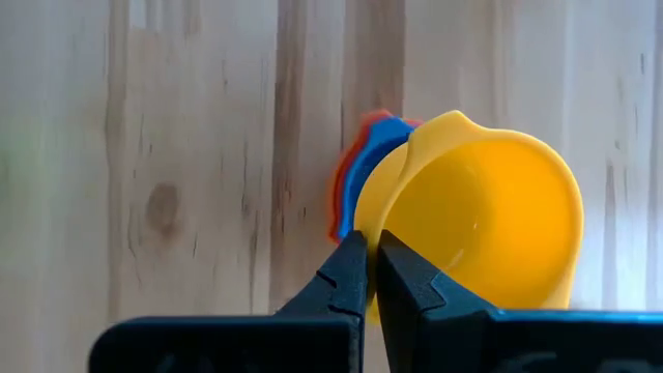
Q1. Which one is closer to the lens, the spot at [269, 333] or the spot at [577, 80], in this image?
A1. spot at [269, 333]

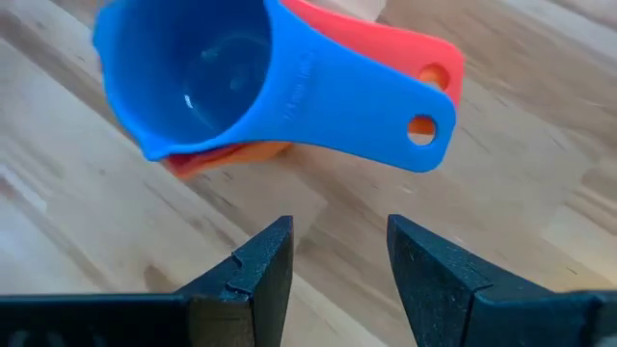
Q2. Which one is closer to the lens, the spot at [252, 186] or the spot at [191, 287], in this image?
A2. spot at [191, 287]

